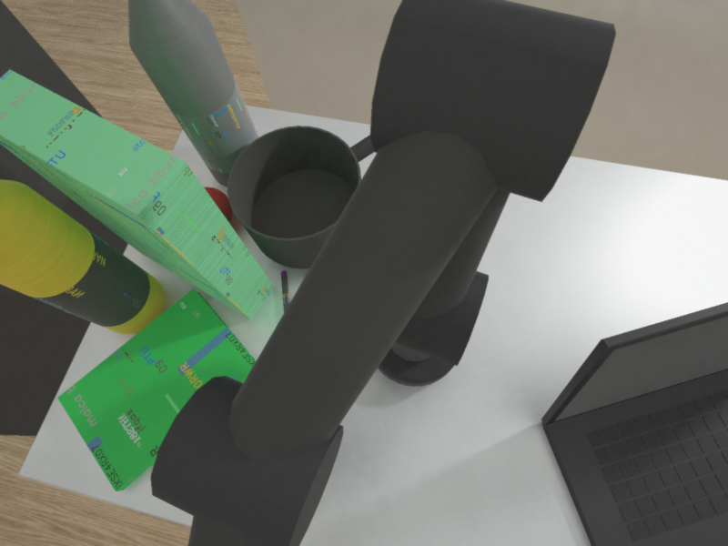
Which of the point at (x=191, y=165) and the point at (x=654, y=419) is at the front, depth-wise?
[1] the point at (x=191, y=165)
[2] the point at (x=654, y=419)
[2] the point at (x=654, y=419)
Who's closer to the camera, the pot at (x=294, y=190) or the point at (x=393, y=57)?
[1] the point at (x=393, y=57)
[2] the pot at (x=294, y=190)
[1] the point at (x=393, y=57)
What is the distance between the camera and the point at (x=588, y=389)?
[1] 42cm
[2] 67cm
[1] 42cm
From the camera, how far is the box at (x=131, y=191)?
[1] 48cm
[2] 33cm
[2] 33cm
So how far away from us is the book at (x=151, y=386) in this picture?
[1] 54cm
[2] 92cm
[1] 54cm
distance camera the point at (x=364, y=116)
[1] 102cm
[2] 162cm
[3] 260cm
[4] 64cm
[1] 102cm
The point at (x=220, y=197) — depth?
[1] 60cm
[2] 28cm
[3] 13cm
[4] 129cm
[1] 60cm
